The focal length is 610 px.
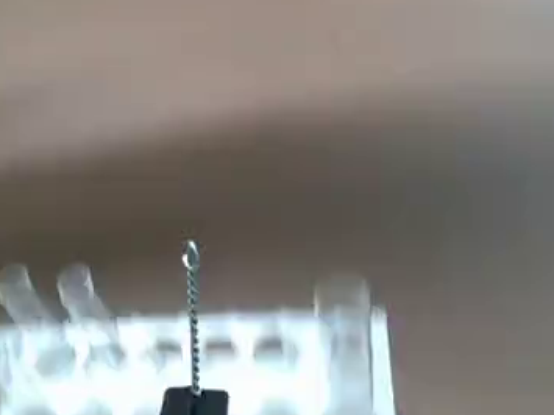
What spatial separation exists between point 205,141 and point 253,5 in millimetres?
237

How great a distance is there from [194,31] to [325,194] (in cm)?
30.9

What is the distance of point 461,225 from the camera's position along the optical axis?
0.435 metres

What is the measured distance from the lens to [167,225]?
47.9 cm

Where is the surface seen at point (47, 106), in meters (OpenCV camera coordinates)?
(-0.245, -0.107, 0.626)

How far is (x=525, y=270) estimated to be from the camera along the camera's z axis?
402 mm

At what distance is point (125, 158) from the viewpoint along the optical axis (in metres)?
0.545

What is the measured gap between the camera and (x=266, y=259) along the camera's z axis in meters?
0.440

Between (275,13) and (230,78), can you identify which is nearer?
(230,78)

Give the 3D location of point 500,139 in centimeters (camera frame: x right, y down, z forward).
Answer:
(17.4, -5.4, 48.8)

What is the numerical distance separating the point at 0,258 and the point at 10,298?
6.72 inches

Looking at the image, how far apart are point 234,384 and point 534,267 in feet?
0.750

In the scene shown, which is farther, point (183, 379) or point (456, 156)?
point (456, 156)

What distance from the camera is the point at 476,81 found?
54.1cm

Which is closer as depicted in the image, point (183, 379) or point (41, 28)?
point (183, 379)

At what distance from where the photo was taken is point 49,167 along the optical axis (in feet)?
1.820

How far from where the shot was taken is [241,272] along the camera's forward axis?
0.436m
